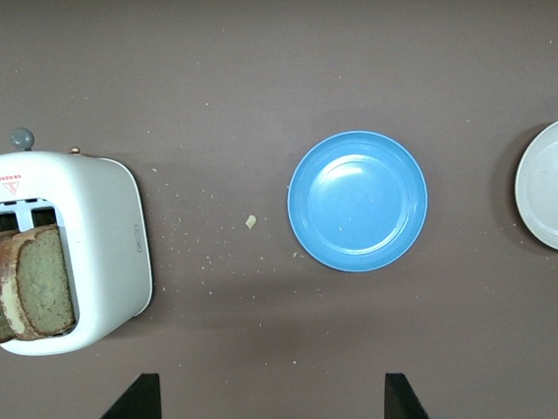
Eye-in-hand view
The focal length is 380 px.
**Question:** What is the full left/right, up/down, forward/back move of the jaws toward the toaster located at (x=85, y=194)?
**Answer:** 22.1 cm to the left, 8.7 cm up and 25.6 cm forward, relative to the hand.

**Question:** The slice located at (x=31, y=276) on the left side of the tool?
**Answer:** Yes.

**Question:** Along the hand's up/down axis, how far is the slice located at (x=31, y=276) from the gripper's pointing line?
**Answer:** Looks like 0.8 cm up.

